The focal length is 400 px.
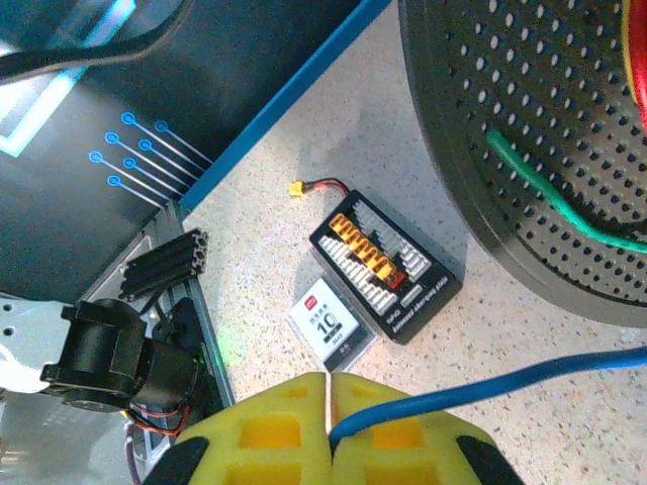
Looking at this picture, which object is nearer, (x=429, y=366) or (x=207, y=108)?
(x=429, y=366)

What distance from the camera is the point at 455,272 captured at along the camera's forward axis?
1.009 feet

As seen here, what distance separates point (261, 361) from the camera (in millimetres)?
384

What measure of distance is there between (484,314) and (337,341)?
0.119m

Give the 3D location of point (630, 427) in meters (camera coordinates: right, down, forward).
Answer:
(0.165, 0.098, 0.212)

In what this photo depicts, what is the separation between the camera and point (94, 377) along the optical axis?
0.308 meters

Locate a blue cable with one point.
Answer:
(486, 390)

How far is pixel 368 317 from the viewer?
33.2 cm

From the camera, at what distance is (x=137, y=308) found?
1.743ft

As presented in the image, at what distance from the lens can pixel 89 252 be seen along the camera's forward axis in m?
0.636

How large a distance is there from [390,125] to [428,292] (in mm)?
203

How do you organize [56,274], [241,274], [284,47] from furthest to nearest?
[56,274]
[284,47]
[241,274]

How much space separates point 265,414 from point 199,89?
564 millimetres

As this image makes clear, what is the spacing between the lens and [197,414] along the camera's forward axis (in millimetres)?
398

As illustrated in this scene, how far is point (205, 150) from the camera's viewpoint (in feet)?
2.001

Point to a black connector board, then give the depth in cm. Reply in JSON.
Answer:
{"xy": [384, 273], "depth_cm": 31.7}

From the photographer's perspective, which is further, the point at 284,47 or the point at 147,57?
the point at 284,47

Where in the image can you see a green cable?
[567, 217]

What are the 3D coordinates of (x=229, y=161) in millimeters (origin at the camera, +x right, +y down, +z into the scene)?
(-143, -128, 595)

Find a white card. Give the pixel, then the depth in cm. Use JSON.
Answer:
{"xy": [329, 322], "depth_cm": 34.3}

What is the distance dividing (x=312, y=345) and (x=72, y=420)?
1.352ft
